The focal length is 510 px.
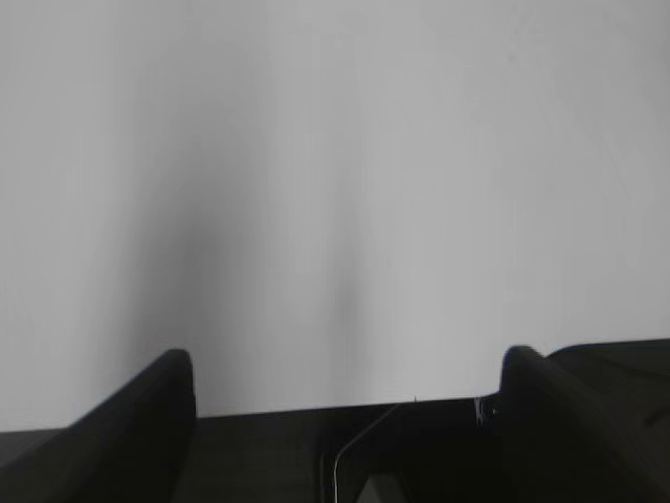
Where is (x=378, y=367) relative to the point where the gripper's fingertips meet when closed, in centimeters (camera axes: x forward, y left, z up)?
(16.1, -2.1, -3.7)

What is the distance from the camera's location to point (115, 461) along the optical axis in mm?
82

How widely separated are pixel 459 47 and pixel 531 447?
10.72 inches

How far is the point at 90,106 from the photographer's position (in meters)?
0.30

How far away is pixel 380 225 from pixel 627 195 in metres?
0.15

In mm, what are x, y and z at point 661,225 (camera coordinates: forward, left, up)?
(303, -190, 5)

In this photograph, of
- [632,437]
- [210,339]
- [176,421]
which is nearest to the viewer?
[632,437]

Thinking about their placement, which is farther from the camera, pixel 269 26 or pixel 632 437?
pixel 269 26

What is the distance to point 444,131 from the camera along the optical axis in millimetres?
310

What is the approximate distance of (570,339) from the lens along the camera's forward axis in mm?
287

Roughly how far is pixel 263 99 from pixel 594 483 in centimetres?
27.3

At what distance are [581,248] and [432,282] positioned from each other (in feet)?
0.29

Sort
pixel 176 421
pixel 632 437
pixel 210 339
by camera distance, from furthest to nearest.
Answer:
pixel 210 339
pixel 176 421
pixel 632 437

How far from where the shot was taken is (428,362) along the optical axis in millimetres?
283

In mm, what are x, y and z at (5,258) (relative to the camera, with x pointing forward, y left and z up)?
(286, 181, -13)

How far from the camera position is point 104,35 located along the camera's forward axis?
314 mm

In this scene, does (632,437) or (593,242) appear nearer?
(632,437)

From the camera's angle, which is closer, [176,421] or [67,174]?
[176,421]

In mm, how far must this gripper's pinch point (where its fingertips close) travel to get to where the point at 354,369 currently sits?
166

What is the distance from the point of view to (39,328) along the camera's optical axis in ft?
0.92

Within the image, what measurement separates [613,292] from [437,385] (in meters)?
0.11

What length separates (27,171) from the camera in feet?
0.97

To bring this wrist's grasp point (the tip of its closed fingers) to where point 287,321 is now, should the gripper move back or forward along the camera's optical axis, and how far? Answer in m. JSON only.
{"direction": "forward", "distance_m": 0.165}

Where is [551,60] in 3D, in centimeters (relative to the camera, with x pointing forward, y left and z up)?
(32.1, -13.4, 10.8)

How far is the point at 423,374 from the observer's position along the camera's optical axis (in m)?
0.28

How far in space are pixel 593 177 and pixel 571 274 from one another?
0.198 feet

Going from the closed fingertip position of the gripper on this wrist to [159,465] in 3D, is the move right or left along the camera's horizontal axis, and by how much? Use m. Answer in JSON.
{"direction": "left", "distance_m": 0.036}
